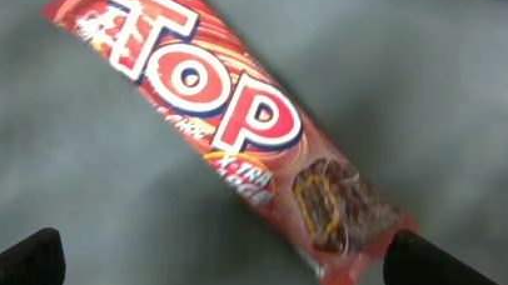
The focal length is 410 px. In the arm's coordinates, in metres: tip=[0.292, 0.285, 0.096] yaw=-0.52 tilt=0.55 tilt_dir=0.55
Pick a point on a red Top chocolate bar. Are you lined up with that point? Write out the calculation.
Red Top chocolate bar: at (134, 9)
Spot straight below the gripper: (165, 193)
Offset right in the picture ≈ -0.015 m
Offset up in the picture ≈ 0.073 m
Picture right, in the arm's axes = (cos(yaw), sin(yaw)) = (cos(-0.52), sin(-0.52)) = (0.868, -0.497)
Picture up, in the arm's axes = (-sin(yaw), cos(yaw)) = (0.497, 0.868)
Move = offset right * picture right + offset up * picture up = -0.015 * (0.868, -0.497) + 0.073 * (0.497, 0.868) = (0.023, 0.071) m
Target = tip + move = (0.292, 0.285) + (0.023, 0.071) = (0.315, 0.356) m
Distance to move = sqrt(0.023^2 + 0.071^2) = 0.075 m
Lined up (within 0.02 m)? 0.075 >= 0.02, so no
